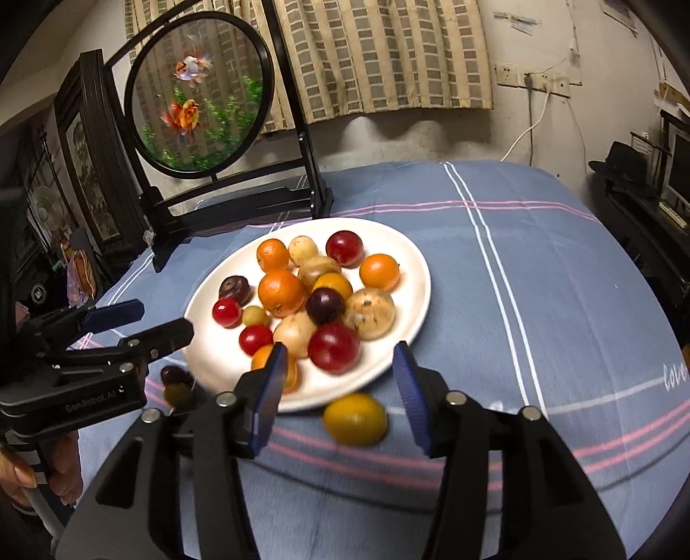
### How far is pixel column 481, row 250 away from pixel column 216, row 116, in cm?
About 41.5 centimeters.

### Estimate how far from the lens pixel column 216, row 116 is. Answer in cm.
About 31.8 centimeters.

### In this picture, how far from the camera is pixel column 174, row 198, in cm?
About 41.1 centimeters.

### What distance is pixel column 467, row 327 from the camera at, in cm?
About 20.5 centimeters.

